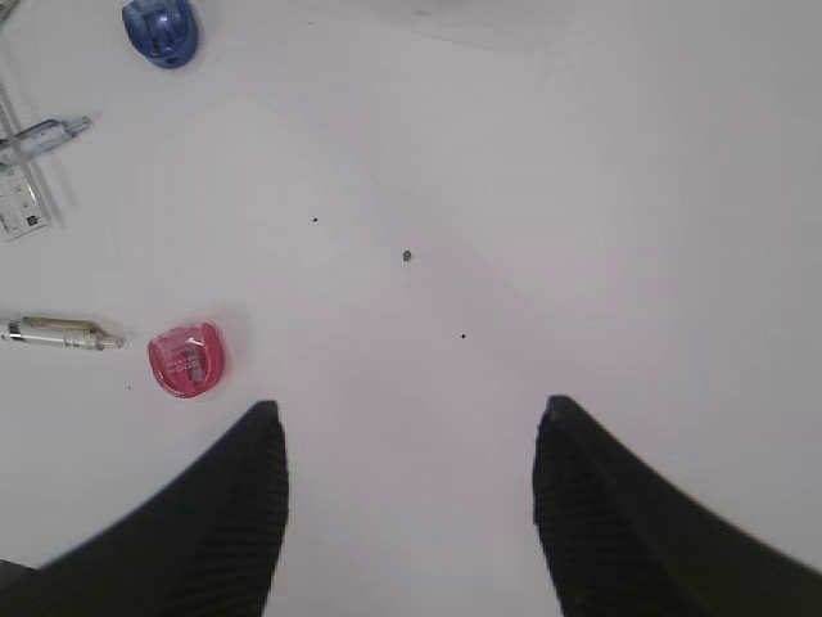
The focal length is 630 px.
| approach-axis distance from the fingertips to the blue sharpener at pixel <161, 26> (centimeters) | 29.5 |
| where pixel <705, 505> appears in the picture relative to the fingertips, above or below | below |
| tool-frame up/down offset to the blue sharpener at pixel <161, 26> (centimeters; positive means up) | 5.7 |
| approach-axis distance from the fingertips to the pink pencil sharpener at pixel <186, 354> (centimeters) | 21.4 |
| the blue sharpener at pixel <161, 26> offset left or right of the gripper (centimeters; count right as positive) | -13.4 |
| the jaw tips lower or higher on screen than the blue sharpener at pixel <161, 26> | lower |
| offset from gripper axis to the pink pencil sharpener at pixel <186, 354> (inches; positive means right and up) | (-4.8, -4.4) |
